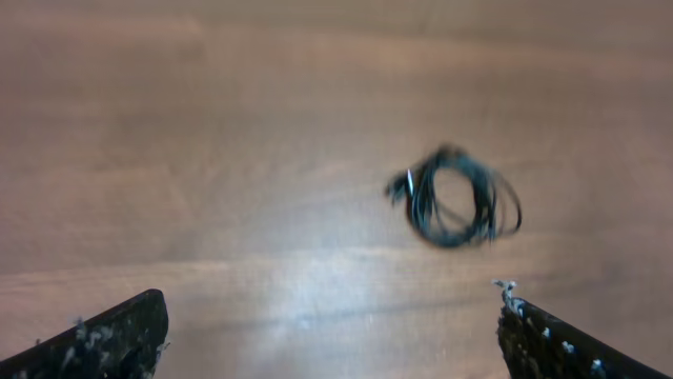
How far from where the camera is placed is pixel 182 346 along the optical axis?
36.2 centimetres

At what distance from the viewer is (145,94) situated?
18.30 inches

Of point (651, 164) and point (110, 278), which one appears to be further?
point (651, 164)

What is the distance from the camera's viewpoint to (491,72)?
1.991 feet

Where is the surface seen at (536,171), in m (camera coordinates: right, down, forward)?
(0.318, -0.030, 0.542)

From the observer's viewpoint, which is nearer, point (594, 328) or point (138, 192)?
point (138, 192)

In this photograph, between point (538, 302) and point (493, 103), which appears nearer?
point (538, 302)

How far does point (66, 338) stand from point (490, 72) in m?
0.675

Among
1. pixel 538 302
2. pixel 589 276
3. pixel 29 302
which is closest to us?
pixel 29 302

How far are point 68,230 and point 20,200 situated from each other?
0.216ft

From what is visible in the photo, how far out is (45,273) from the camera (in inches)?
14.32

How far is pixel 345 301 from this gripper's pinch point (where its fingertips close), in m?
0.332

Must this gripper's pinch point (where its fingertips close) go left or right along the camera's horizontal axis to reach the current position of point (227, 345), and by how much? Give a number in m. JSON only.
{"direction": "left", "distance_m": 0.119}

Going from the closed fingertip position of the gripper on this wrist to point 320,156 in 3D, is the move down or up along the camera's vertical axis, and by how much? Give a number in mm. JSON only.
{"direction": "up", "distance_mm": 81}

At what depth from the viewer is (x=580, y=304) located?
1.541 ft

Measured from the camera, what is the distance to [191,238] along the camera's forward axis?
406 mm

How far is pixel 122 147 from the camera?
0.431m

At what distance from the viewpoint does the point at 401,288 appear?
430 millimetres

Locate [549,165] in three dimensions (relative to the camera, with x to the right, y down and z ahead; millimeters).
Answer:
(344, -39, 551)

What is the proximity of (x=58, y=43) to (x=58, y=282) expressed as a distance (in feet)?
1.087

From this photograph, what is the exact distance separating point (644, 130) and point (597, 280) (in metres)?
0.337

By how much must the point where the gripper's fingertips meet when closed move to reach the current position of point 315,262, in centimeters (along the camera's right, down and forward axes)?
(-2.6, 5.6, 32.7)

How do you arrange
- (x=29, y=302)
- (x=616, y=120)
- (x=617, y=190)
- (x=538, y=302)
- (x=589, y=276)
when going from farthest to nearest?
(x=616, y=120), (x=617, y=190), (x=589, y=276), (x=538, y=302), (x=29, y=302)

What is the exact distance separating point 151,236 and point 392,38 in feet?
1.595

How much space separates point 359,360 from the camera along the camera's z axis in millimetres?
390

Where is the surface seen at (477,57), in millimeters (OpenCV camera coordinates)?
(254, -240, 614)

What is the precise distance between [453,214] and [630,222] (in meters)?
0.308
